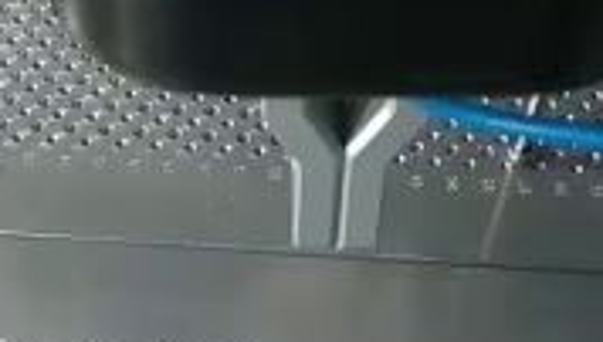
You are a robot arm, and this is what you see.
Question: What distance is pixel (286, 187) from the camera at? Round it.
Answer: I'd say 57 cm.

Question: Is the separation between pixel (211, 292) and the camera under 30 cm?
Answer: no

Question: Kindly provide the distance between pixel (418, 191) and pixel (354, 259). Round it.
Answer: Just about 6 cm.

